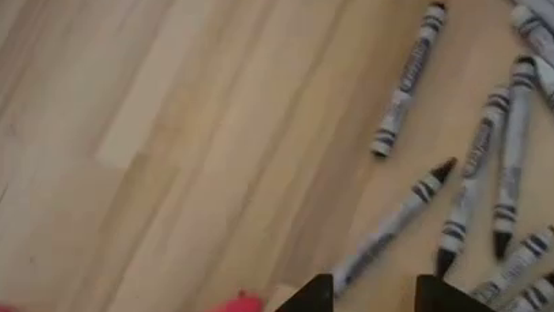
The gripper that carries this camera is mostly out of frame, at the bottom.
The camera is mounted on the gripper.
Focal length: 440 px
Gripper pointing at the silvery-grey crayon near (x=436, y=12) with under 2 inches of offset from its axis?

no

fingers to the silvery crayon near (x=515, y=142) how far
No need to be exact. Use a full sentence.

The silvery crayon near (x=515, y=142) sits 5 inches from the gripper's fingertips.

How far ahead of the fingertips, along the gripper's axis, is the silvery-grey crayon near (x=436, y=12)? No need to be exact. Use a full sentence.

To be level with the silvery-grey crayon near (x=436, y=12), the gripper must still advance 5 inches.

